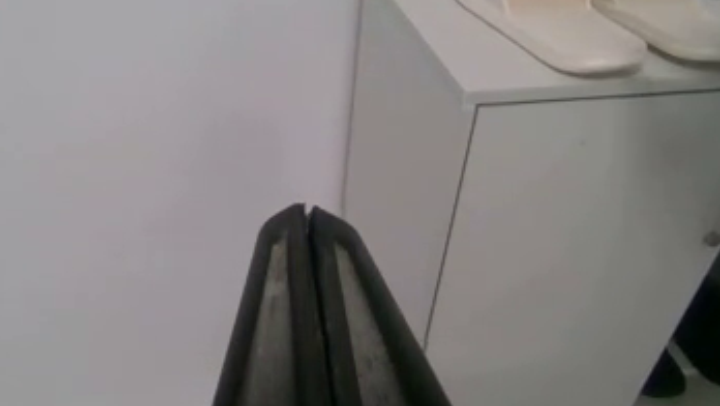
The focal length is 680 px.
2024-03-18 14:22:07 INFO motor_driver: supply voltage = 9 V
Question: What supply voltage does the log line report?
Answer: The log line reports a supply voltage of 9 V.

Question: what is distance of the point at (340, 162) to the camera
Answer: I'd say 26.4 inches.

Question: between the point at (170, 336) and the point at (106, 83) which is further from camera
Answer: Looks like the point at (170, 336).

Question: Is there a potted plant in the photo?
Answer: No, there is no potted plant in view.

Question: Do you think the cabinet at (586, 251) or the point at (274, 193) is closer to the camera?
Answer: I'd say the cabinet at (586, 251).

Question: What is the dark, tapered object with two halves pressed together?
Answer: A closed robot gripper

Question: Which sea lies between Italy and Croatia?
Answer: The Adriatic Sea

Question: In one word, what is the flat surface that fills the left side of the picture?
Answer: Wall

